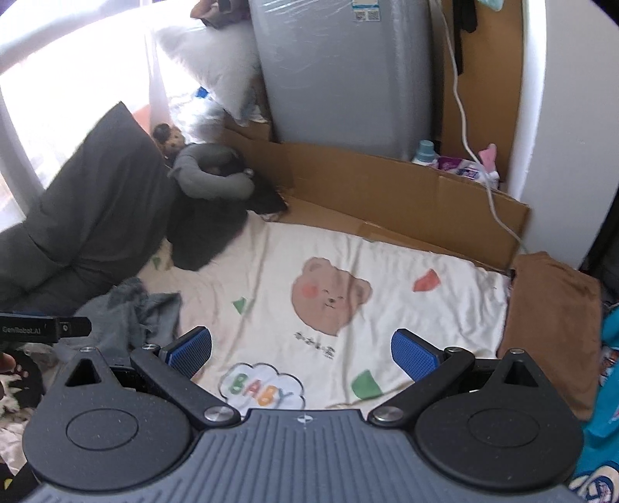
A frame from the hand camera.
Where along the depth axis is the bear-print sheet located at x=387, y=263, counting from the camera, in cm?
The bear-print sheet located at x=387, y=263 sits about 71.5 cm away.

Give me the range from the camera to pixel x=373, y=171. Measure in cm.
74.1 cm or so.

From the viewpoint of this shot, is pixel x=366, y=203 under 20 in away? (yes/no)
no

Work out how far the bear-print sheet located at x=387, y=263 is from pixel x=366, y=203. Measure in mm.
211 mm or so.

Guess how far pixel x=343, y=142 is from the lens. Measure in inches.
Approximately 30.5 in.

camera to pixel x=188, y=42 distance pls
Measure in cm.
Approximately 67.0 cm.

